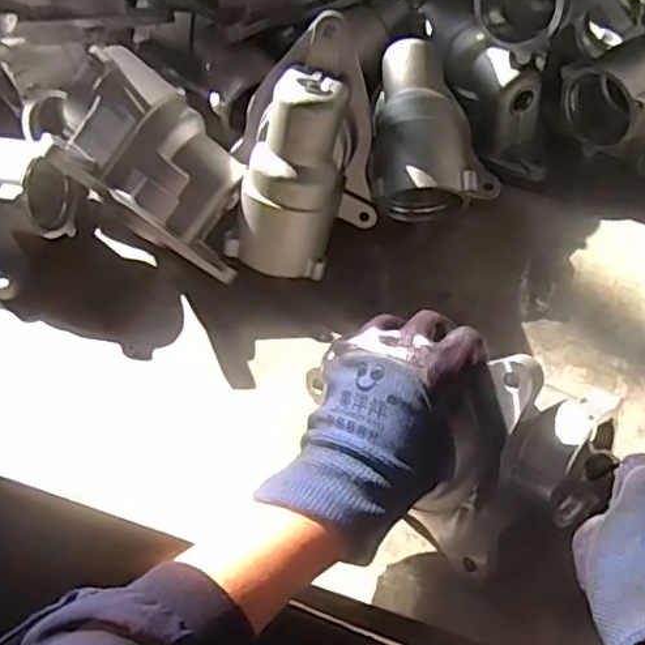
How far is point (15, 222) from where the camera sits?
0.59 meters

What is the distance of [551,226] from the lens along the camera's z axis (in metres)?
0.60

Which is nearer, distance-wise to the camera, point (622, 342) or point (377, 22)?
point (622, 342)

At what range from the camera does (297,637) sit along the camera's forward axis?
573 millimetres

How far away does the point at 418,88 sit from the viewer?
1.902 feet

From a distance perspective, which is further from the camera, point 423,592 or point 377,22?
point 377,22

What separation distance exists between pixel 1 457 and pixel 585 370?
1.371 ft

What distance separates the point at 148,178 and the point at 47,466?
221 mm

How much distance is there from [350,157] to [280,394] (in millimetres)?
203

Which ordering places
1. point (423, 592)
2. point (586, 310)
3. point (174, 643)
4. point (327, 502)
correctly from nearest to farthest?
point (174, 643) < point (327, 502) < point (423, 592) < point (586, 310)

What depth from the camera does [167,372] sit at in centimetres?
54.5

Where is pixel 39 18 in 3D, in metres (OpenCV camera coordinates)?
(-0.221, -0.238, 0.602)

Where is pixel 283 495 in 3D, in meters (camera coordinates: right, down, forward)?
(-0.019, 0.087, 0.363)

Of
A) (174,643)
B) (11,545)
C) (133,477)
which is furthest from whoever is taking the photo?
(11,545)

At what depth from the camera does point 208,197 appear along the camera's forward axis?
22.33 inches

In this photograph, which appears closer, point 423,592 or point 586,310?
point 423,592

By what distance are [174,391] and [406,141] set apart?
256mm

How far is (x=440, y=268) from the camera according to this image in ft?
1.95

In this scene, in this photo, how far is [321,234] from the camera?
566 millimetres

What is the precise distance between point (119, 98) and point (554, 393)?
0.37m

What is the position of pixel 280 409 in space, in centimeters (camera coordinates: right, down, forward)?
(-2.9, 6.1, 51.4)

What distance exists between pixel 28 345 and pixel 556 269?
0.41m

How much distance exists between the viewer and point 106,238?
25.56 inches
